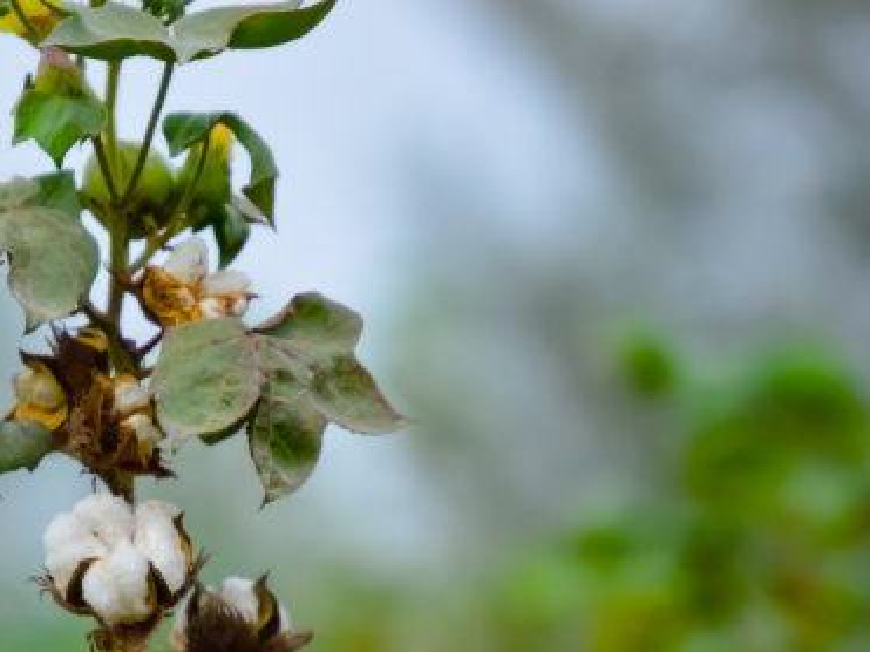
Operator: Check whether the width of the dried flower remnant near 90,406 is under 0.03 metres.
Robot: No.
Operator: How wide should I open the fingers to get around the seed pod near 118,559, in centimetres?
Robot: 5.8 centimetres.
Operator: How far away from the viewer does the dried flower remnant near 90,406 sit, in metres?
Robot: 0.988 metres.
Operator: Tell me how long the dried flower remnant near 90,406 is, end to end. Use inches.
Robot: 2.9 inches.
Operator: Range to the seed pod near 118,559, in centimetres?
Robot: 95.3 centimetres.
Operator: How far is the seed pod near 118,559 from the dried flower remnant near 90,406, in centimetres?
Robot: 7.2 centimetres.
